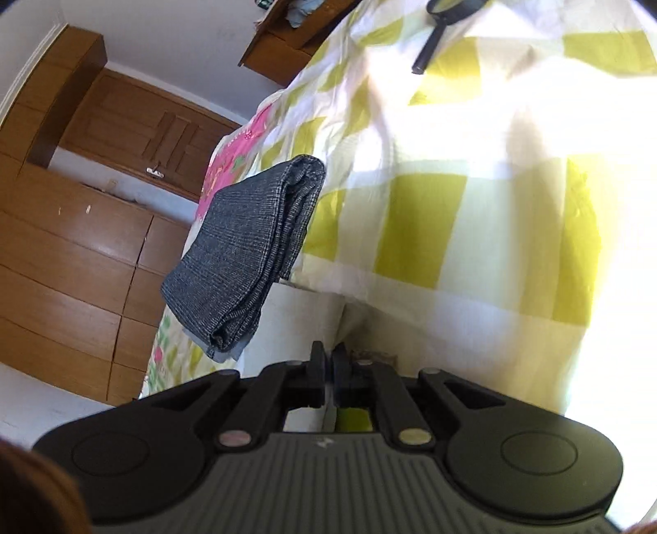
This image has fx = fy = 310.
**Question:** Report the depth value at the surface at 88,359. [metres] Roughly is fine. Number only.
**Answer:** 1.9

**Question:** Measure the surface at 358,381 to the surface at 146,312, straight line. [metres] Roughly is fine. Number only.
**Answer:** 2.5

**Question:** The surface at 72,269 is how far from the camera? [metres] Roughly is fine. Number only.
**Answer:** 1.8

